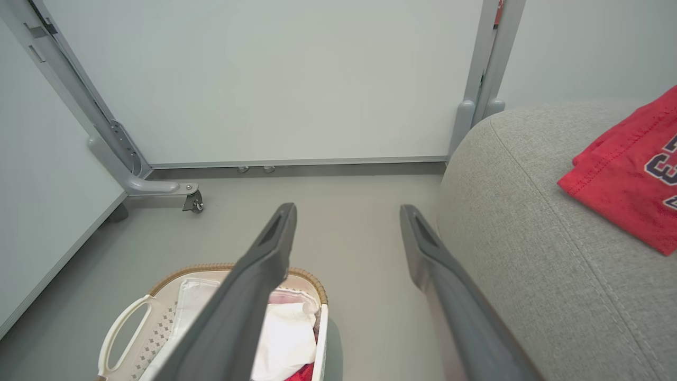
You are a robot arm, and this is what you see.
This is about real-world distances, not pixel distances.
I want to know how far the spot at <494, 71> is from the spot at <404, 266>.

47.7 centimetres

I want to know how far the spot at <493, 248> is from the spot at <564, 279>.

7.8 centimetres

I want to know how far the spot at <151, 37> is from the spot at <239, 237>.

50.5 centimetres

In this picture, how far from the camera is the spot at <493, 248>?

27.7 centimetres

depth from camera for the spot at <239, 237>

66.6 centimetres

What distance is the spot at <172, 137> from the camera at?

74.8 centimetres

